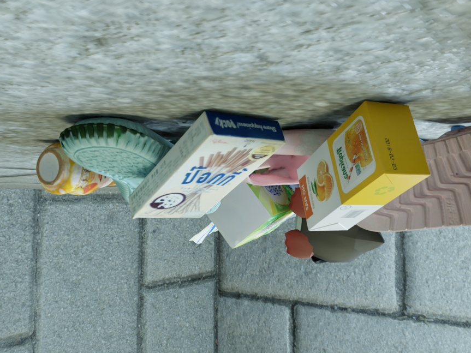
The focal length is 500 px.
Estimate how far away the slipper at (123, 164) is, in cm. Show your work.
Opposite edges: (65, 128), (140, 184)
Real span across the view ~ 10.1 cm
Span in the image = sqrt((140 - 65)**2 + (184 - 128)**2) = 94 px
Distance = focal length * real span / span in the image = 500 * 10.1 / 94 = 53.7 cm
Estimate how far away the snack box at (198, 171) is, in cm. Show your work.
Opposite edges: (142, 217), (256, 117)
Real span across the view ~ 14.1 cm
Span in the image = sqrt((256 - 142)**2 + (217 - 117)**2) = 152 px
Distance = focal length * real span / span in the image = 500 * 14.1 / 152 = 46.4 cm
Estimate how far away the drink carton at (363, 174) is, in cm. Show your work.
Opposite edges: (303, 202), (415, 127)
Real span across the view ~ 10.9 cm
Span in the image = sqrt((415 - 303)**2 + (202 - 127)**2) = 135 px
Distance = focal length * real span / span in the image = 500 * 10.9 / 135 = 40.4 cm
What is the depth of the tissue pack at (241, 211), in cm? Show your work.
Opposite edges: (189, 240), (294, 187)
Real span across the view ~ 18.5 cm
Span in the image = sqrt((294 - 189)**2 + (240 - 187)**2) = 118 px
Distance = focal length * real span / span in the image = 500 * 18.5 / 118 = 78.4 cm
